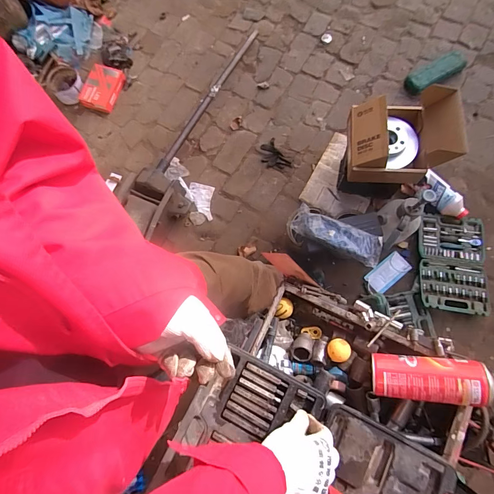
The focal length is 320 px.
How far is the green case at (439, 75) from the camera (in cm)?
144.5
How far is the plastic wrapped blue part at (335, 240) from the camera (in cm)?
112.3
